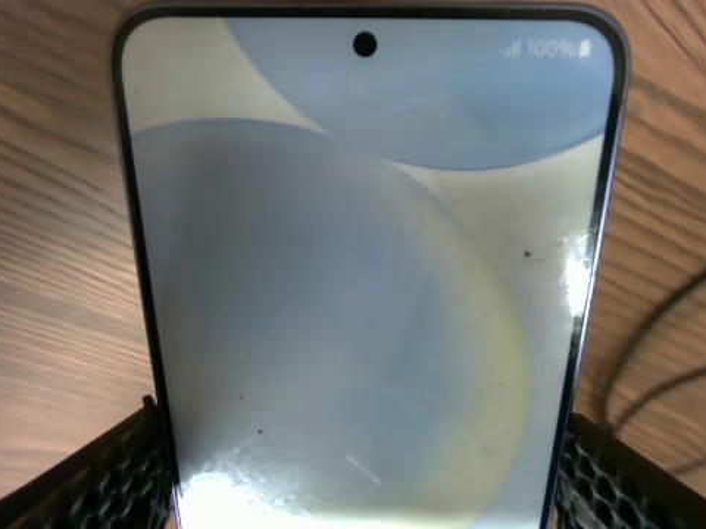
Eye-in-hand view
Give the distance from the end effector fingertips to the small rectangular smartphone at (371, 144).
approx 0.06 m
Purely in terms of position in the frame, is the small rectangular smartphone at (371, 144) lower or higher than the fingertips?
higher
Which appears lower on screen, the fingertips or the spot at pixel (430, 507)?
the spot at pixel (430, 507)
